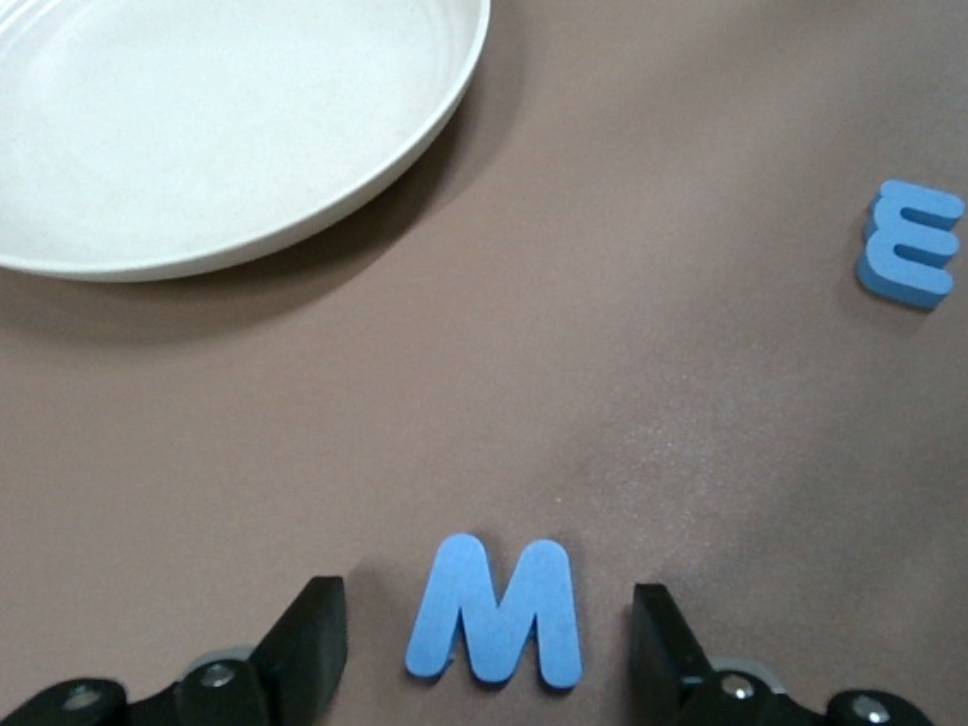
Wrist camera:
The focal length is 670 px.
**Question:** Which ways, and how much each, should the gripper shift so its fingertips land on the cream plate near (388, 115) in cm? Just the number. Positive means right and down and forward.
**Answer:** (-3.7, -14.4, 6.8)

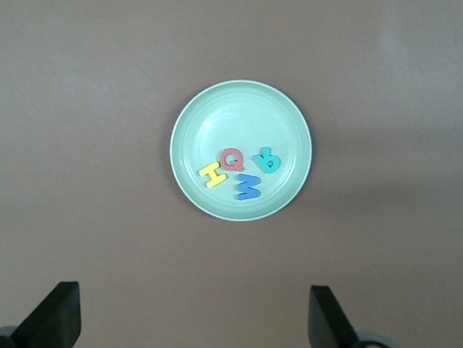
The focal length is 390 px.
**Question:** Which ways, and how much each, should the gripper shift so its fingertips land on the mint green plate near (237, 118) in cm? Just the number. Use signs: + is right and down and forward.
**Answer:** (3.5, -8.3, 41.0)

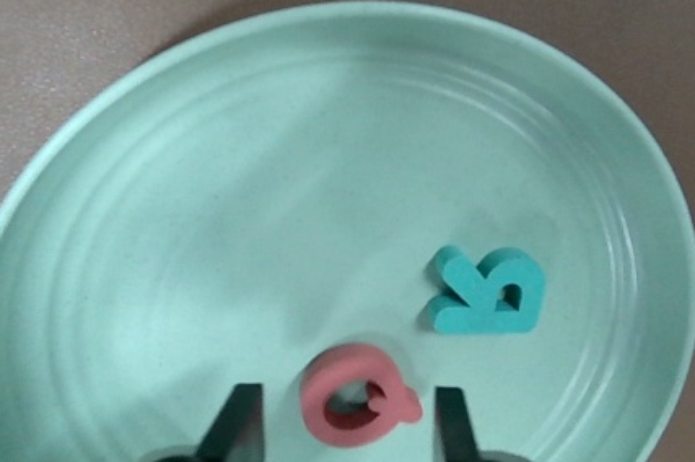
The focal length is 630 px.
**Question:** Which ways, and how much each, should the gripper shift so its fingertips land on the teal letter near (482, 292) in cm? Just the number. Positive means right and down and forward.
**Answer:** (3.9, -3.3, 2.6)

